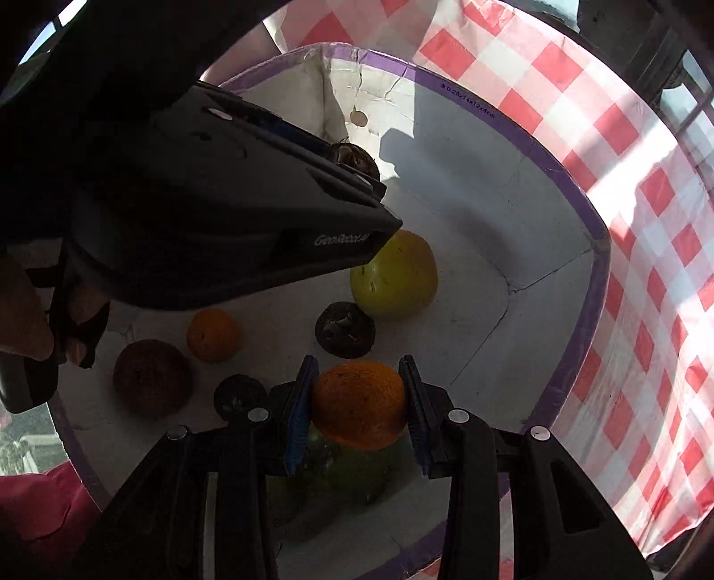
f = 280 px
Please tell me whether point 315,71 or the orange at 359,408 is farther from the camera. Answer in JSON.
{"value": "point 315,71"}
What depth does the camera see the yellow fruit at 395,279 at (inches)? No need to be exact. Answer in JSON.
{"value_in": 6}
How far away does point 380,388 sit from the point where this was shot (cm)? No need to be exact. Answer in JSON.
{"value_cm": 9}
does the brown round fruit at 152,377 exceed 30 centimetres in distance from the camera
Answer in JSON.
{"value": false}
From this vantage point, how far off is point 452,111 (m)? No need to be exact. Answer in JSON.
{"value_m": 0.14}
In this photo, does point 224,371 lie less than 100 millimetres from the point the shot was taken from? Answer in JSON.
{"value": false}
